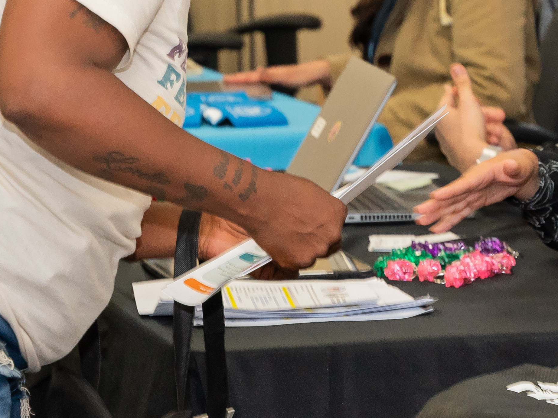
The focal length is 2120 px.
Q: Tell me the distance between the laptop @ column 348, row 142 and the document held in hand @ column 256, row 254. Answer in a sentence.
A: My estimate is 0.55 m.
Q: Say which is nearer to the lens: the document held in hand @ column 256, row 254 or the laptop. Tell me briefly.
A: Should be the document held in hand.
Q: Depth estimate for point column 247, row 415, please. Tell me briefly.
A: Close to 2.11 m.
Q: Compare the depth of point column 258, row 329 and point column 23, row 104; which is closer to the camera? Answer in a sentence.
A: Point column 23, row 104 is in front.
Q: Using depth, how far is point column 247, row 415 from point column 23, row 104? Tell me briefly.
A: Around 0.52 m.
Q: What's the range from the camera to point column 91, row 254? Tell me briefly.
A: Estimated at 1.90 m.
